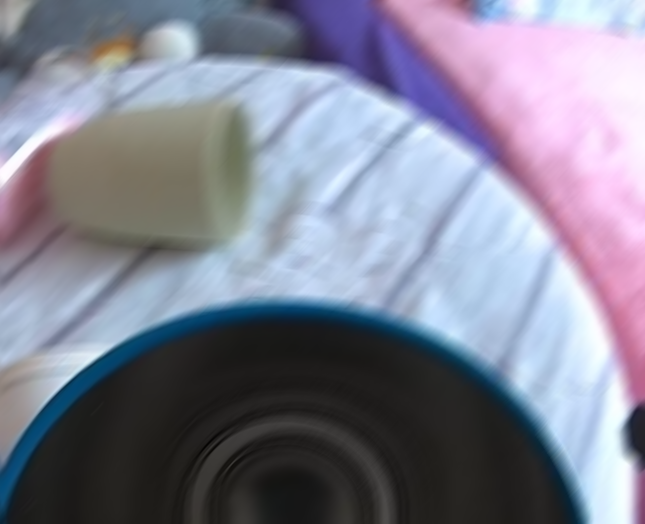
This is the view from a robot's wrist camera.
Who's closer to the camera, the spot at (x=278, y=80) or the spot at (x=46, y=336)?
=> The spot at (x=46, y=336)
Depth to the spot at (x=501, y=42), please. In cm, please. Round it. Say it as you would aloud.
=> Eighty centimetres
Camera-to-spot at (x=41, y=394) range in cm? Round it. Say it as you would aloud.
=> Sixteen centimetres
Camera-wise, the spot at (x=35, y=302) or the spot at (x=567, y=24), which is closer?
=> The spot at (x=35, y=302)
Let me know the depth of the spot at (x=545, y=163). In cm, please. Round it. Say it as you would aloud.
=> Sixty-two centimetres
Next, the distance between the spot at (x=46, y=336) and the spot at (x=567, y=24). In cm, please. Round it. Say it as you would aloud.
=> One hundred eight centimetres
